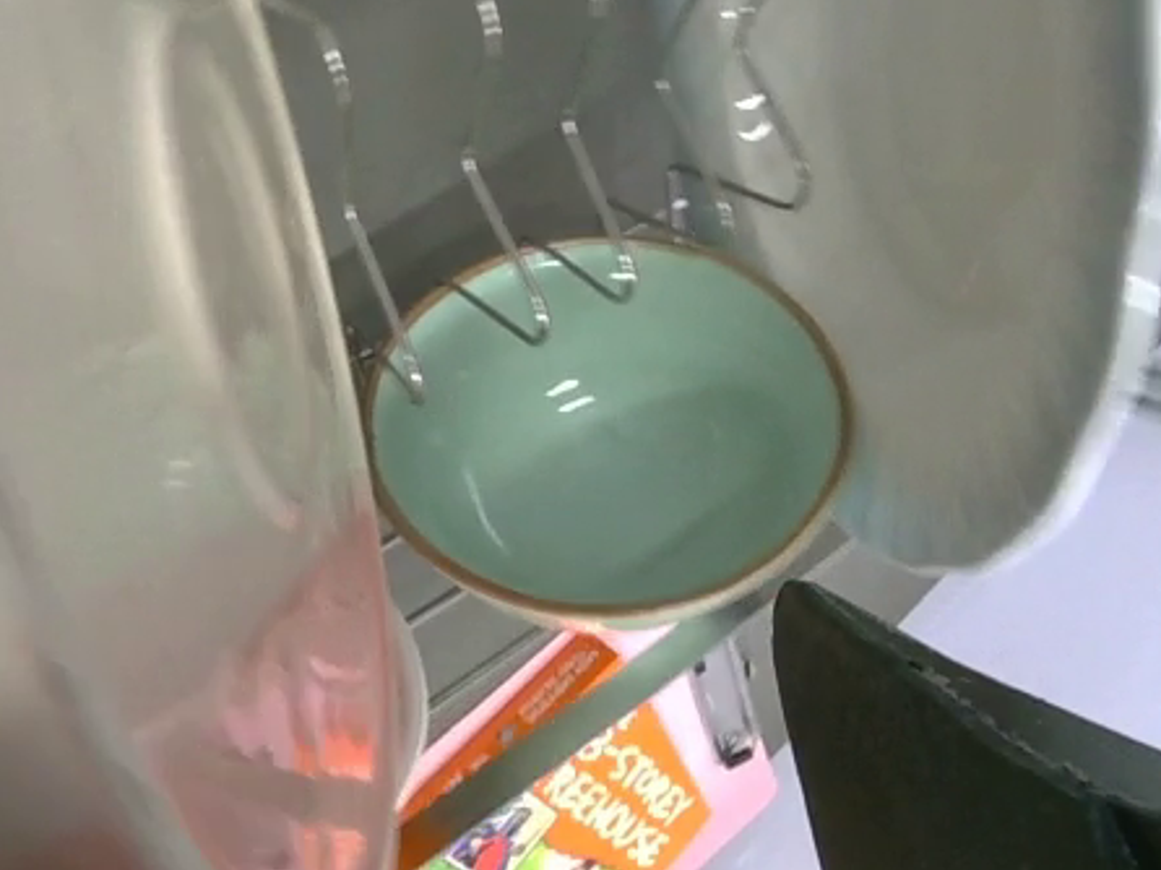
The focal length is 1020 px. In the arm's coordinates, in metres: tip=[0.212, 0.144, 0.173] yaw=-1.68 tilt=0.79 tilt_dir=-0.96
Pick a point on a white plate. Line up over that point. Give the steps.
White plate: pixel (935, 168)
Spot straight below the gripper: (111, 356)
Error right in the image ≈ 0.119 m
Error up in the image ≈ 0.054 m
Image right, in the arm's axes = (cos(yaw), sin(yaw)) = (cos(-1.68), sin(-1.68)) = (-0.109, -0.994)
Image up, in the arm's axes = (-sin(yaw), cos(yaw)) = (0.994, -0.109)
Move = error right × image right + error up × image up = 0.119 × (-0.109, -0.994) + 0.054 × (0.994, -0.109) = (0.041, -0.124) m
Target = tip + move = (0.212, 0.144) + (0.041, -0.124) = (0.253, 0.020) m
Length of the move = √(0.041² + (-0.124)²) = 0.131 m
Lined up before the move (within 0.02 m)? 0.131 ≥ 0.02, so no
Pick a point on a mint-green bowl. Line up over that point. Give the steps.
Mint-green bowl: pixel (610, 433)
Spot straight below the gripper: (111, 356)
Error right in the image ≈ 0.110 m
Error up in the image ≈ -0.023 m
Image right, in the arm's axes = (cos(yaw), sin(yaw)) = (cos(-1.68), sin(-1.68)) = (-0.109, -0.994)
Image up, in the arm's axes = (-sin(yaw), cos(yaw)) = (0.994, -0.109)
Move = error right × image right + error up × image up = 0.110 × (-0.109, -0.994) + (-0.023) × (0.994, -0.109) = (-0.035, -0.107) m
Target = tip + move = (0.212, 0.144) + (-0.035, -0.107) = (0.177, 0.037) m
Length of the move = √((-0.035)² + (-0.107)²) = 0.113 m
Lined up before the move (within 0.02 m)? 0.113 ≥ 0.02, so no
